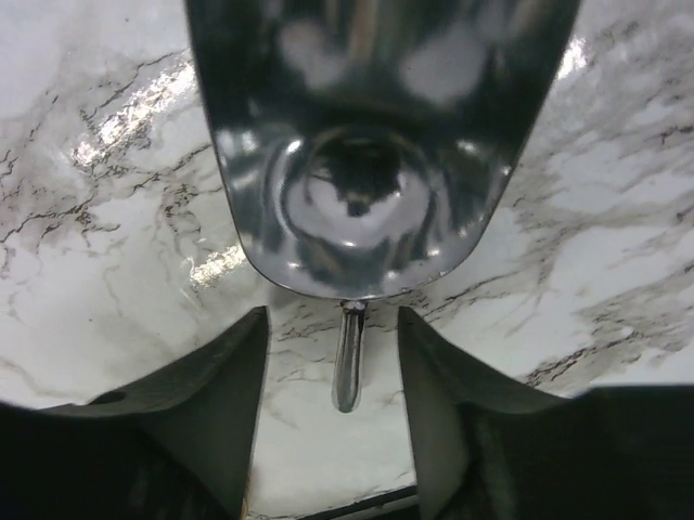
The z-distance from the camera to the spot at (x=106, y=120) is 0.126m.
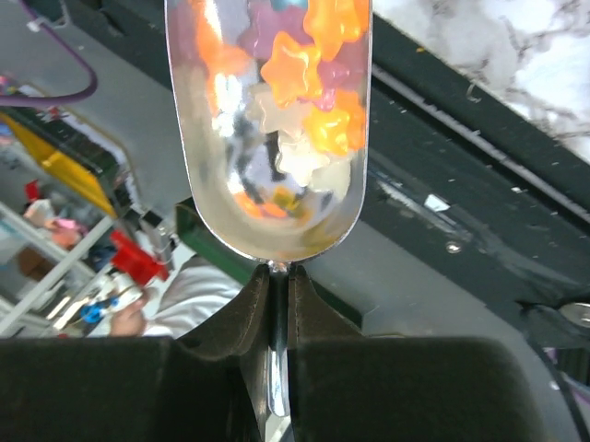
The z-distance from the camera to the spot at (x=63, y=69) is 0.408m.
